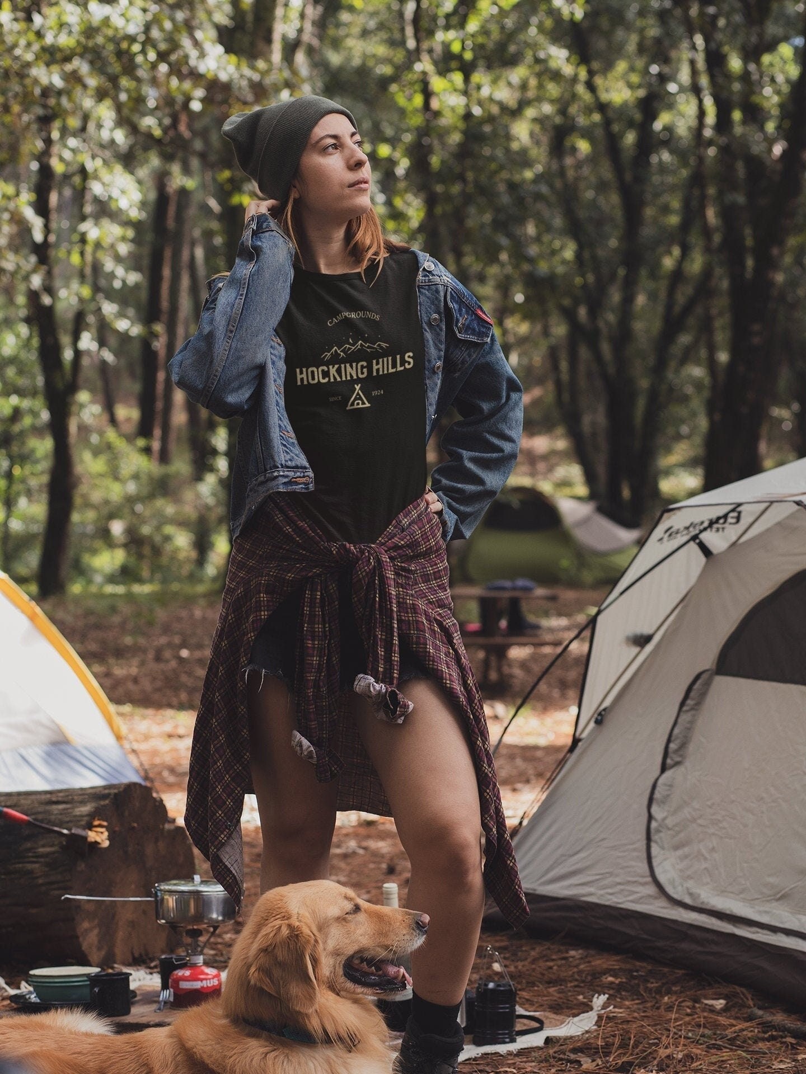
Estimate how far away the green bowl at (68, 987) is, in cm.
353.3
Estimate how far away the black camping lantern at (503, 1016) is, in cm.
341.6
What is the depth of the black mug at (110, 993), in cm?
354.3
